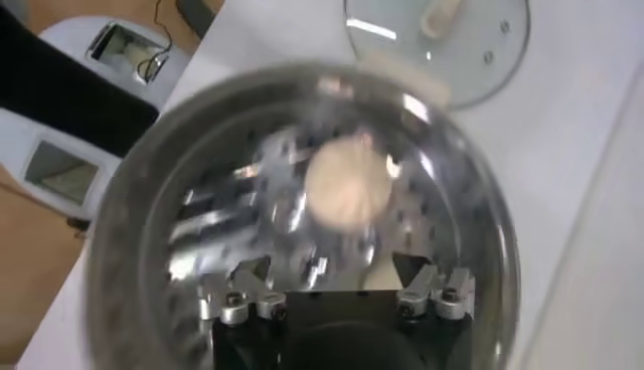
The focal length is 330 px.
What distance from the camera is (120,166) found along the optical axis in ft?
0.696

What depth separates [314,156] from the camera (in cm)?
28.8

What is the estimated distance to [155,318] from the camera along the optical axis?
26.7 centimetres

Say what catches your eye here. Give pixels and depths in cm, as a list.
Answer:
- baozi (345,185): 26.6 cm

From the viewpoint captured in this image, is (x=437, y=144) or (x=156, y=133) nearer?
(x=156, y=133)

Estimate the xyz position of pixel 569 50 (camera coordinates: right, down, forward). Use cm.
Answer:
(37.7, -21.6, 50.5)

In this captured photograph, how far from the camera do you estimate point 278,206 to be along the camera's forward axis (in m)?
0.290

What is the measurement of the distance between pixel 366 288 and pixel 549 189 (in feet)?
1.204

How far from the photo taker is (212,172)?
0.942ft

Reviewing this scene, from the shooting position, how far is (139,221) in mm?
259

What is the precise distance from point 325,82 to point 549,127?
423 mm

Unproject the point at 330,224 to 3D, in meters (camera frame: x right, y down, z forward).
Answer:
(0.005, 0.029, 0.283)

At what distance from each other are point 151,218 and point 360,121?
0.623 ft

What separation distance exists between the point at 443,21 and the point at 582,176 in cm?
30.9

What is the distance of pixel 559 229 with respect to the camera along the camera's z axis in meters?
0.481

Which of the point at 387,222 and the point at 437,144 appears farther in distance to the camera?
the point at 387,222

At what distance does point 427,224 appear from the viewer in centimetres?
29.2

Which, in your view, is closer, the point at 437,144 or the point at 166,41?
the point at 437,144
